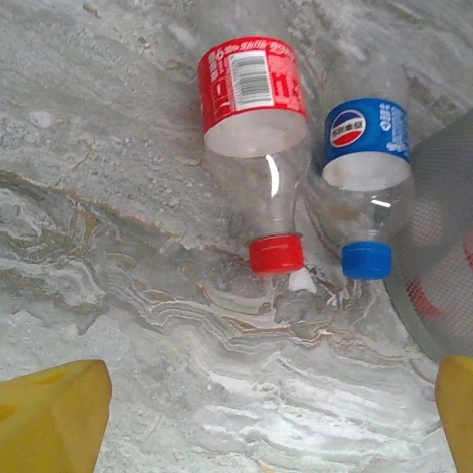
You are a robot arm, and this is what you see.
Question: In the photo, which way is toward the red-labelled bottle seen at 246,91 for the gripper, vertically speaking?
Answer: up

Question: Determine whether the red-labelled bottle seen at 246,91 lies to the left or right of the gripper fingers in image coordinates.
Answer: left

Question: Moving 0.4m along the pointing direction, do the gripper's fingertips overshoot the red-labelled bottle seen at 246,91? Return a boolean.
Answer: true

